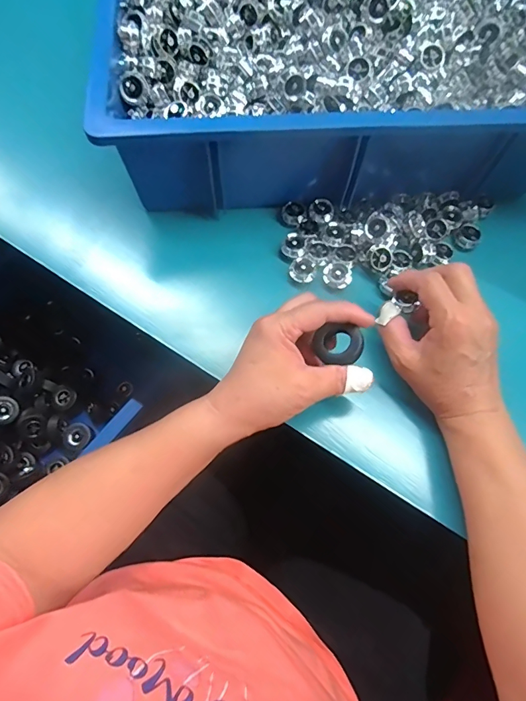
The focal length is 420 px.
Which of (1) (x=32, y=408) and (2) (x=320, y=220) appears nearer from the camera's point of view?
(2) (x=320, y=220)

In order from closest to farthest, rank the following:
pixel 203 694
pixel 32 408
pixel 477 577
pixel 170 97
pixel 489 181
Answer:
pixel 203 694 → pixel 477 577 → pixel 170 97 → pixel 489 181 → pixel 32 408

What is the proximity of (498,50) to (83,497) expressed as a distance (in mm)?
543

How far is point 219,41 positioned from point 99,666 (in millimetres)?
506

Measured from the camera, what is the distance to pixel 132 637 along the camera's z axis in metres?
0.258

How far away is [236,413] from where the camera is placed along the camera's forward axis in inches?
11.82

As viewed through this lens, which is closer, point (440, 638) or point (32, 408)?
point (440, 638)

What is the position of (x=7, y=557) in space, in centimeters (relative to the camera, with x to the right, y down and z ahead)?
(-16.8, 13.6, 27.6)

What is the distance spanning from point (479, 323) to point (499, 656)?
215 millimetres

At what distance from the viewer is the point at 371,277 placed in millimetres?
404

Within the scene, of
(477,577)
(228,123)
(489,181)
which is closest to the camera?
(477,577)

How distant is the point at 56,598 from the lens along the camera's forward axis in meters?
0.294

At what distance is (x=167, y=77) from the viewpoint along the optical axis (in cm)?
39.8

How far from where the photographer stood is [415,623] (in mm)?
427

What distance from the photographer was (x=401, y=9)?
16.82 inches

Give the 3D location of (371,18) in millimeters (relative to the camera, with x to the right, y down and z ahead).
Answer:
(105, -318, 402)

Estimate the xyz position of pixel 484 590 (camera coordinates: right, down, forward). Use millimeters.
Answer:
(148, 160, 279)

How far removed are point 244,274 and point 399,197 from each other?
18.1 cm

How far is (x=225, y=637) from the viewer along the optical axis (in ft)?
0.992

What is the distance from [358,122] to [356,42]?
0.339ft

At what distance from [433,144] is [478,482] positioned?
0.283 metres

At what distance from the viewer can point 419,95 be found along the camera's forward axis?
0.369 meters
